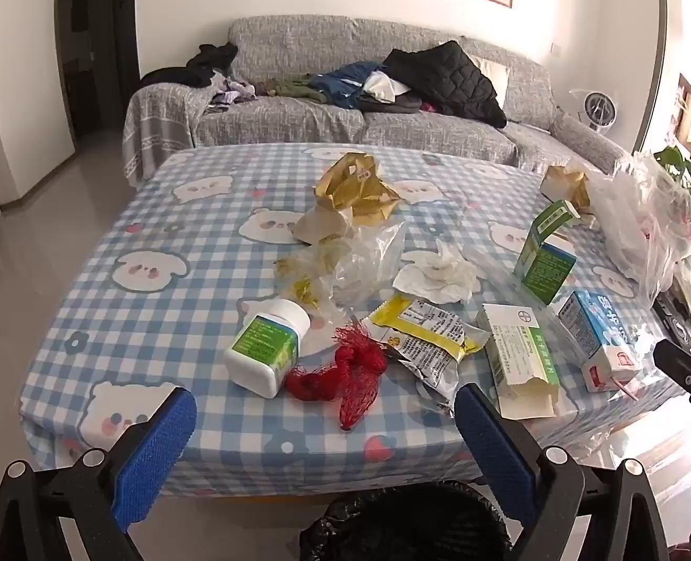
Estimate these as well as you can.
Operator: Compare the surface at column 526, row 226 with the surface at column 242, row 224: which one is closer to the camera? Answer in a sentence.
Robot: Pretty sure it's the surface at column 242, row 224.
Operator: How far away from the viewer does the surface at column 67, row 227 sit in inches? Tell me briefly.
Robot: Depth: 49.9 inches.
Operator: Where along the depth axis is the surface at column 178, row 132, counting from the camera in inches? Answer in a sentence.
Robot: The surface at column 178, row 132 sits about 38.2 inches away.
